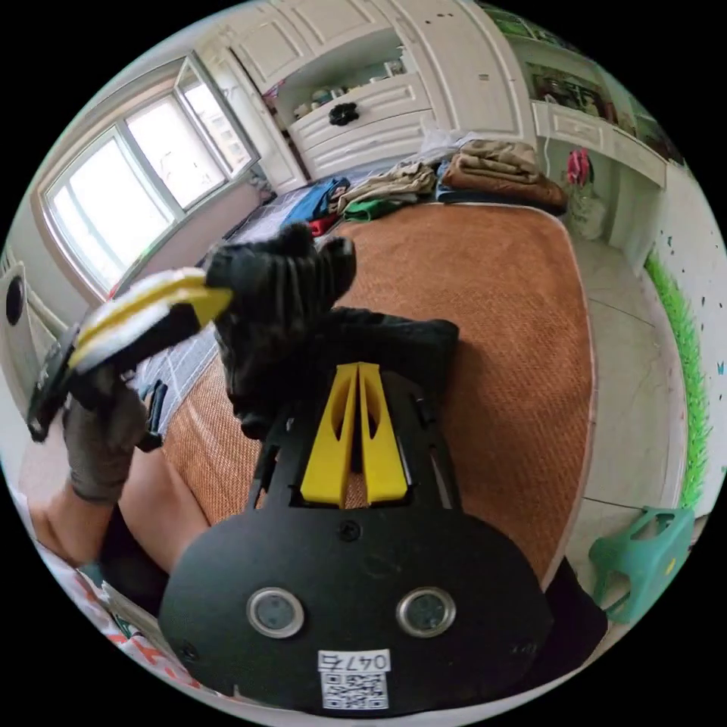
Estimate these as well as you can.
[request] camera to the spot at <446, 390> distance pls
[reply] 238 mm
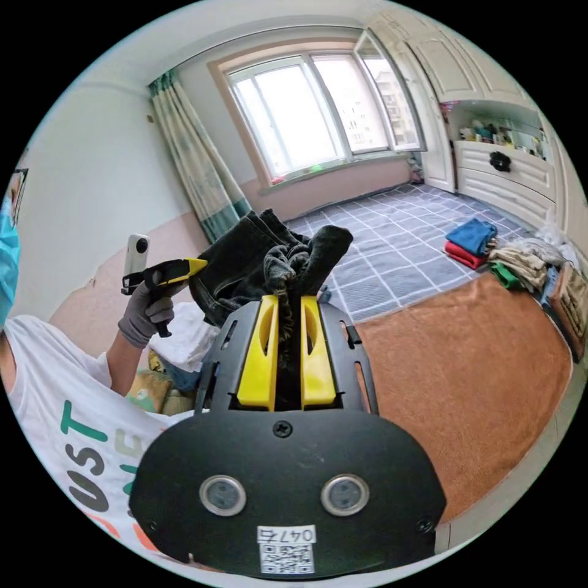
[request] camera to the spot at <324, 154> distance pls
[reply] 1647 mm
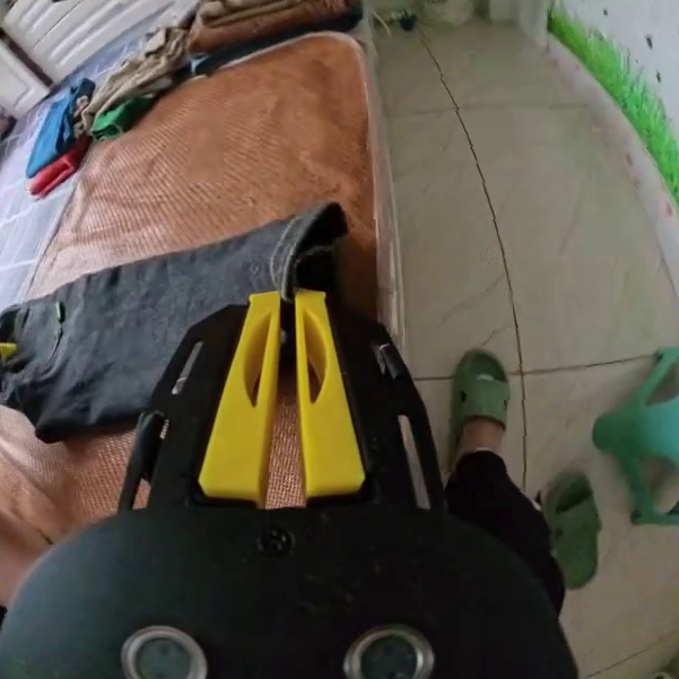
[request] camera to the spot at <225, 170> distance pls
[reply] 409 mm
